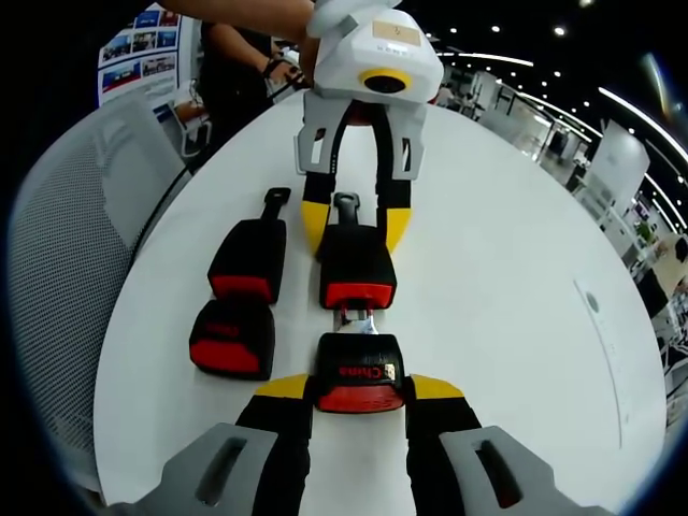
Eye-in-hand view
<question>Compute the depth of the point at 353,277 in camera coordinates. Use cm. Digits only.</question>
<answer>15.0</answer>
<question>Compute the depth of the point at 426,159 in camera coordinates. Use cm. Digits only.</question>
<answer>38.8</answer>
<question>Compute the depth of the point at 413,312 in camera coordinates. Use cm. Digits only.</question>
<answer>17.3</answer>
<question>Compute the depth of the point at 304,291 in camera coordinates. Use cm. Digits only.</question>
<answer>17.3</answer>
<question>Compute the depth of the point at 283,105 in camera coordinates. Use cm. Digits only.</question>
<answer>62.9</answer>
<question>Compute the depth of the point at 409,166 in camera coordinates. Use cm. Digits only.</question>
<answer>16.8</answer>
